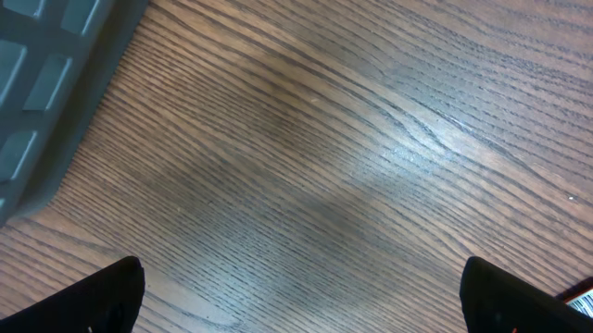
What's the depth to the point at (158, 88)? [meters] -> Roughly 0.173 m
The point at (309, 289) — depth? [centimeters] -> Roughly 17.8 cm
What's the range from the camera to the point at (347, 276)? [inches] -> Roughly 6.9 in
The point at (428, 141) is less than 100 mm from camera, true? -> No
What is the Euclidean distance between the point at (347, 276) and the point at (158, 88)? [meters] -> Roughly 0.155 m
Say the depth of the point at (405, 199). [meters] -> Roughly 0.167 m
